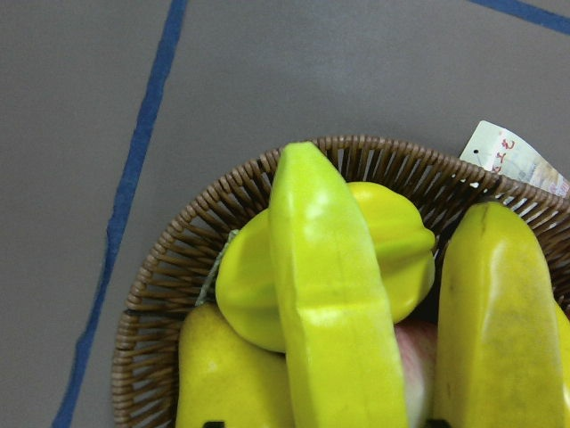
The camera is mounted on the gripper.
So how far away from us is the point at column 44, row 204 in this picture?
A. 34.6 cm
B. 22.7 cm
B. 22.7 cm
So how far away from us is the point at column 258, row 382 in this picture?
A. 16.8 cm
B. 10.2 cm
A. 16.8 cm
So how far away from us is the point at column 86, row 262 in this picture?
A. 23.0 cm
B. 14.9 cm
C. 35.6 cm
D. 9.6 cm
A. 23.0 cm
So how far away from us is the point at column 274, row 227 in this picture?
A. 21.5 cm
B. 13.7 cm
B. 13.7 cm
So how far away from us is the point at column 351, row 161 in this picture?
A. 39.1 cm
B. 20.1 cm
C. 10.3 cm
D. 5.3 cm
B. 20.1 cm
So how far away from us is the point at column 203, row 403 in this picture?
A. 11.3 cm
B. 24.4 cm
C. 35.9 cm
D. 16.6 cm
D. 16.6 cm
